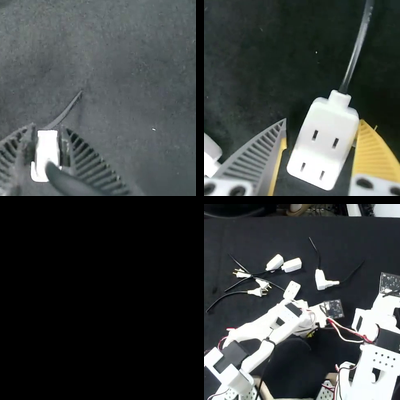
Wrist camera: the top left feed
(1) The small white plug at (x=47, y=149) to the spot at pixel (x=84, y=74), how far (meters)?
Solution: 0.114 m
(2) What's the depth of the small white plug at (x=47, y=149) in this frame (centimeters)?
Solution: 11.7 cm
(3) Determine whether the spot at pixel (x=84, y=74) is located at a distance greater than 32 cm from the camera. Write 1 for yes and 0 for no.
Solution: 0
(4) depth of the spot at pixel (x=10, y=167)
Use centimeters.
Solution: 9.4 cm
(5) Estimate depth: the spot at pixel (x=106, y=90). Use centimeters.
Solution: 22.3 cm
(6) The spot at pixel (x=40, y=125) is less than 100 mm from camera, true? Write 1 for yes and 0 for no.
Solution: 0
